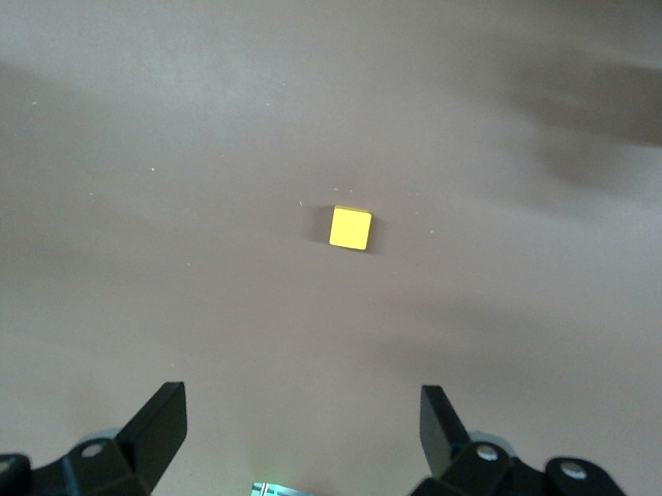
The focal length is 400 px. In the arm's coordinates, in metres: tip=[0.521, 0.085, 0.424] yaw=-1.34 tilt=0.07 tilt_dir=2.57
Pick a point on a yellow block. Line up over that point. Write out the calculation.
Yellow block: pixel (350, 226)
Where the gripper would land: (338, 242)
Gap right in the image ≈ 0.018 m
Gap up in the image ≈ 0.028 m
Image right, in the arm's axes = (cos(yaw), sin(yaw)) = (cos(-1.34), sin(-1.34)) = (0.229, -0.973)
Image up, in the arm's axes = (-sin(yaw), cos(yaw)) = (0.973, 0.229)
Move = gap right × image right + gap up × image up = 0.018 × (0.229, -0.973) + 0.028 × (0.973, 0.229) = (0.031, -0.011) m
Target = tip + move = (0.521, 0.085) + (0.031, -0.011) = (0.552, 0.074) m
Distance to move = √(0.031² + (-0.011)²) = 0.033 m
Lined up to begin with (within 0.02 m)? 0.033 ≥ 0.02, so no
